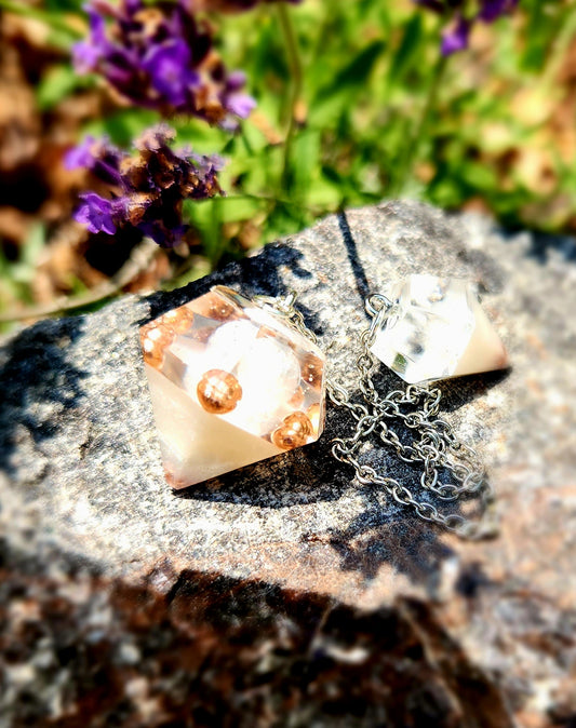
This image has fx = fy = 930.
Input: What's the actual width across the diamond-shaped resin pendant @ (229, 386) (cm)? Just the number.
Output: 2.7
Input: Give me the depth of the diamond-shaped resin pendant @ (229, 386). [cm] Just the number.
Output: 13.9
Input: Estimate depth: the silver chain @ (414, 422). [cm] Just the number.
Output: 15.1
